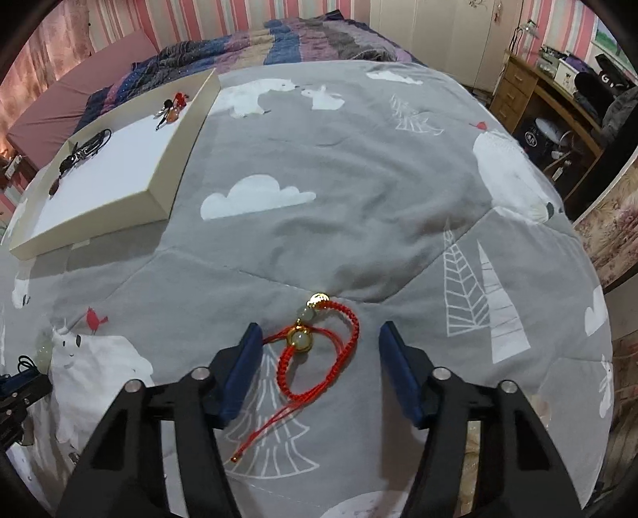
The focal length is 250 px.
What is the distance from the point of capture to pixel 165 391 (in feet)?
0.22

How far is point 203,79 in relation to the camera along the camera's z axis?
23.2cm

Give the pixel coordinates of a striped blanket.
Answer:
(311,40)

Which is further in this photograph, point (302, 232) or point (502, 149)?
point (502, 149)

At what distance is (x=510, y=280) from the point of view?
13.0 centimetres

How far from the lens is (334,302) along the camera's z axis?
0.12m

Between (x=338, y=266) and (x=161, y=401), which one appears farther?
(x=338, y=266)

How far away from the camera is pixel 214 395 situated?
0.218 feet

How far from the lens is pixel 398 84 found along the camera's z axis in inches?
9.53

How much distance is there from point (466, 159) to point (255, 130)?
0.19m

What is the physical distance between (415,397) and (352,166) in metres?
0.15

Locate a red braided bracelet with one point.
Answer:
[285, 370]

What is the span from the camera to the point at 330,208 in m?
0.15

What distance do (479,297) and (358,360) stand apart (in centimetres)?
8.4

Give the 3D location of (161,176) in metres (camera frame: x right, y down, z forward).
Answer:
(-0.114, -0.061, 0.143)

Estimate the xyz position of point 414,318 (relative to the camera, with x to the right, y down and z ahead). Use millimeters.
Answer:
(51, 31, 124)

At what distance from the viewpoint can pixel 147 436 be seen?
4.7 centimetres

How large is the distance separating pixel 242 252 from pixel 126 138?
0.28 meters

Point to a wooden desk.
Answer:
[538, 99]

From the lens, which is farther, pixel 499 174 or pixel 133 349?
pixel 499 174
